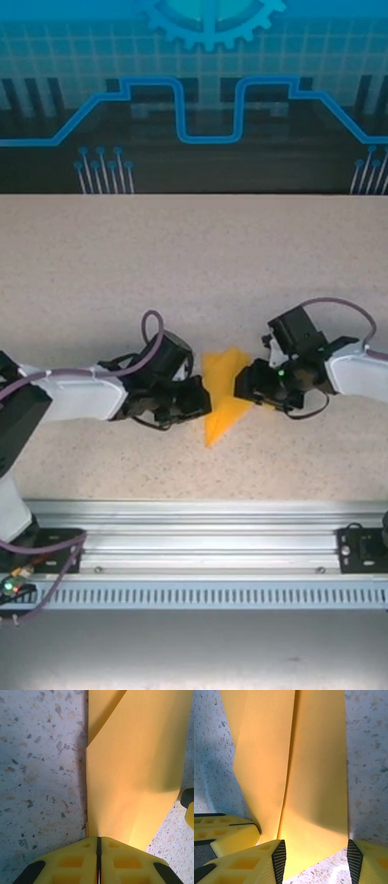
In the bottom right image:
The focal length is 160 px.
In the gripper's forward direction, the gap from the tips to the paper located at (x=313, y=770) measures 21 millimeters.
